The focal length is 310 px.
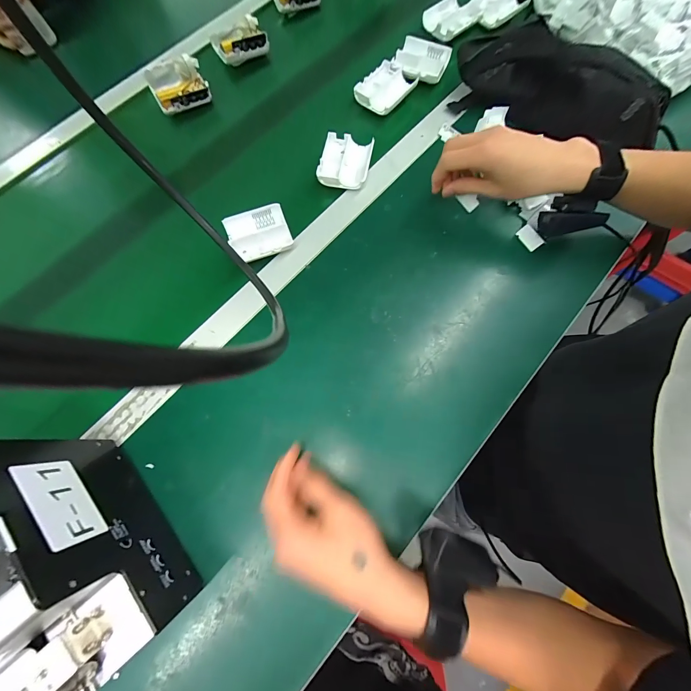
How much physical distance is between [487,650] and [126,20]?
50.96 inches

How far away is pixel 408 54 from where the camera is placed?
0.474 m

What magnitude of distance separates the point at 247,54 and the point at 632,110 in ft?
1.811

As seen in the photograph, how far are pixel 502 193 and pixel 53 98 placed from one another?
937 millimetres

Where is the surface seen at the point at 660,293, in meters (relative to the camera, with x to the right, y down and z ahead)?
(1.014, -0.168, 1.006)

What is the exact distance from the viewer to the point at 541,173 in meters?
0.330

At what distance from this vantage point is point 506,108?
446 mm

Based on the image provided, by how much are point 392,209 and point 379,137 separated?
16.5 centimetres

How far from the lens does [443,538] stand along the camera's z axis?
0.252m

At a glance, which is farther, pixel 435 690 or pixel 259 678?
pixel 435 690

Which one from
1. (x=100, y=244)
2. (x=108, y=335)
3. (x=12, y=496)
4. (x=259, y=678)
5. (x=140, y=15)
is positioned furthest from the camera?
(x=140, y=15)

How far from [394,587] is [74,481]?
27.4cm

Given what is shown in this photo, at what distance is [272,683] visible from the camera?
0.304m

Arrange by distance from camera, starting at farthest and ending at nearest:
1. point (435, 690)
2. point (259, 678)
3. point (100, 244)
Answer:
point (100, 244)
point (435, 690)
point (259, 678)

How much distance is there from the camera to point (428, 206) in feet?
1.455

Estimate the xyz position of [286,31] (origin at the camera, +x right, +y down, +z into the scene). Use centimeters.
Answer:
(-10.9, -58.7, 58.5)

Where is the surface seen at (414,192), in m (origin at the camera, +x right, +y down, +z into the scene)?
(0.097, -0.215, 0.439)

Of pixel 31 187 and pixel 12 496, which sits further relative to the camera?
pixel 31 187

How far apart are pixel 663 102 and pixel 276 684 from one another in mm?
780

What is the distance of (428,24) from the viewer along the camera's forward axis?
51.4cm

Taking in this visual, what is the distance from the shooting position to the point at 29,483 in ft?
0.753

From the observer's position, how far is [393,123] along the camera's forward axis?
1.632ft

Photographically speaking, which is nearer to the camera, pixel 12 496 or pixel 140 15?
pixel 12 496
